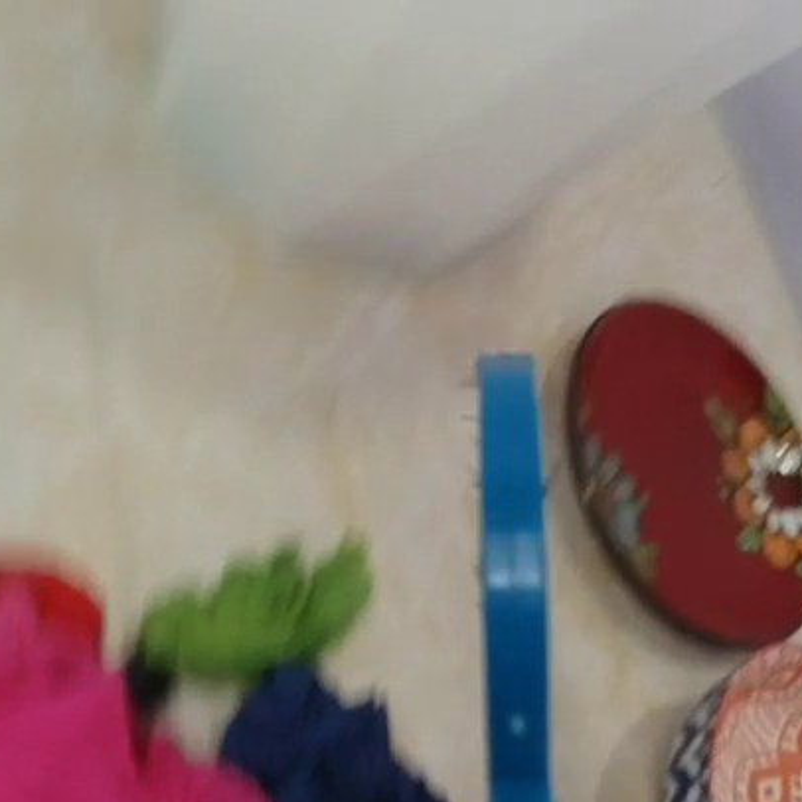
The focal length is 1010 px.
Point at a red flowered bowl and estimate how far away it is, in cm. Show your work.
Position in the image: (692, 477)
Opposite edges: (592, 324), (796, 629)
Span in the image = √((796 - 592)² + (629 - 324)²) = 367 px
True span ≈ 15.8 cm
Distance from the camera = focal length · true span / span in the image = 1010 · 15.8 / 367 = 43.5 cm
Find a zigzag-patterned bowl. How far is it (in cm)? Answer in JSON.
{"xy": [791, 793], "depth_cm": 38.6}
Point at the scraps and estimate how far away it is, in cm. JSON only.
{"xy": [141, 793], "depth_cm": 23.1}
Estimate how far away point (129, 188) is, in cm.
31.8
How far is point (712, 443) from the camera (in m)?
0.452
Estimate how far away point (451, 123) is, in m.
0.278
